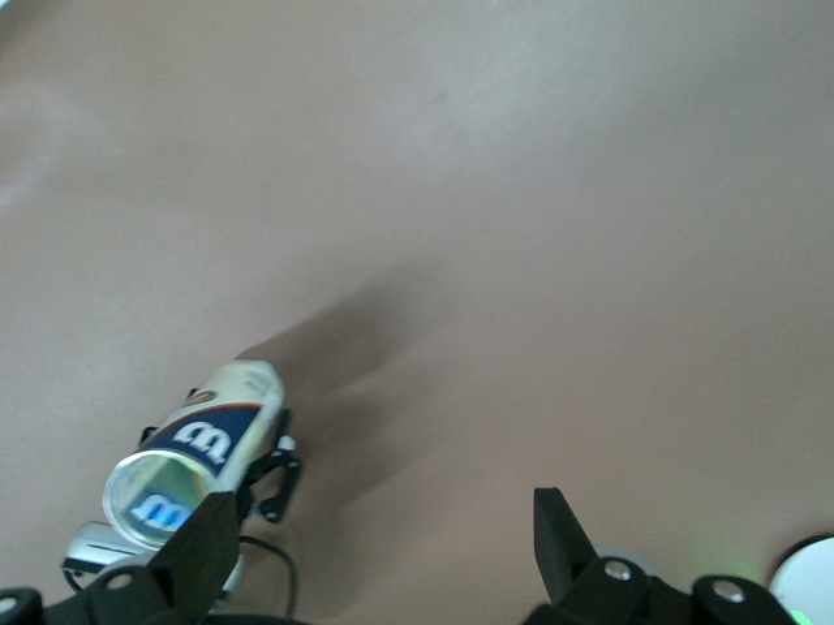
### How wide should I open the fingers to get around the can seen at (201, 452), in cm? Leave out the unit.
7.2

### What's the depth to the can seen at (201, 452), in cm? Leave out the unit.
34.1

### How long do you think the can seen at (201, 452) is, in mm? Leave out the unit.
195

